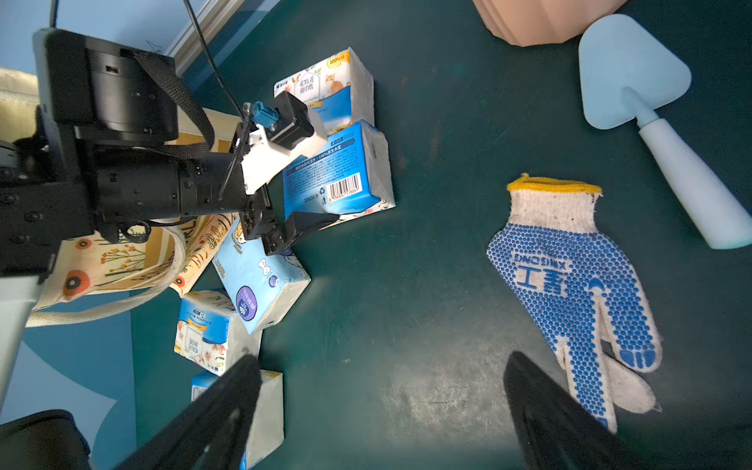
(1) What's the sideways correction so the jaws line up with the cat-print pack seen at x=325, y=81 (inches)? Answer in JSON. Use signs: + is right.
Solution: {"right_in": -2.6}
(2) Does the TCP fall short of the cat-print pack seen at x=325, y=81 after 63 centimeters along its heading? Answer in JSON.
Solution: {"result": false}
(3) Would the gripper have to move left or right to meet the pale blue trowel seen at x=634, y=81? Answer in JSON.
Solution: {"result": "right"}
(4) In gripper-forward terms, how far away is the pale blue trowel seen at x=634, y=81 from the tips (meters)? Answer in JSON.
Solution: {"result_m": 0.203}
